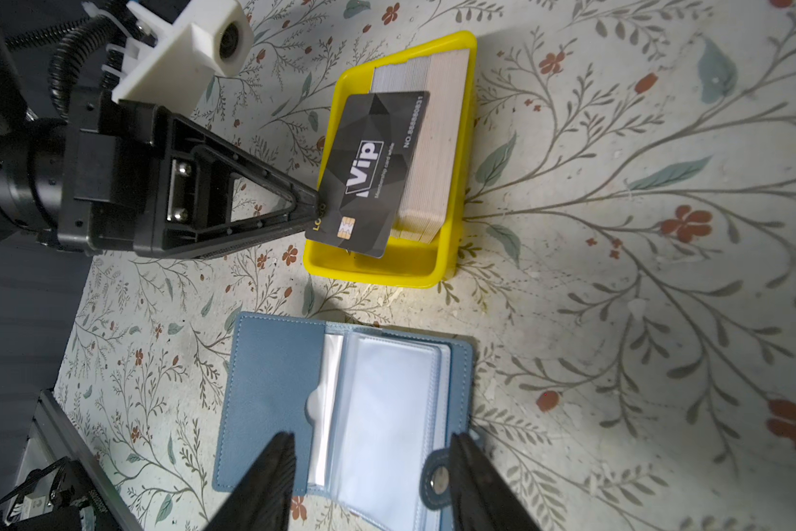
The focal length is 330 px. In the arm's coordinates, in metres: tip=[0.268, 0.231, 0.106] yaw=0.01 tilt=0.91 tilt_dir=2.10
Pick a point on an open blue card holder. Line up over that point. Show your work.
Open blue card holder: at (272, 383)
Spot straight below the gripper: (469, 419)
Gap right in the image ≈ -0.110 m
Gap up in the image ≈ 0.015 m
Image right, in the arm's axes = (cos(yaw), sin(yaw)) = (cos(0.01), sin(0.01)) = (1.000, 0.010)
Image up, in the arm's axes = (-sin(yaw), cos(yaw)) = (-0.010, 1.000)
Move = gap right * image right + gap up * image up = -0.110 * (1.000, 0.010) + 0.015 * (-0.010, 1.000) = (-0.110, 0.014) m
Target = tip + move = (0.268, 0.231) + (-0.110, 0.014) = (0.158, 0.245) m
Distance to move = sqrt((-0.110)^2 + 0.014^2) = 0.111 m
Lined up already (within 0.02 m)? 0.111 >= 0.02, so no
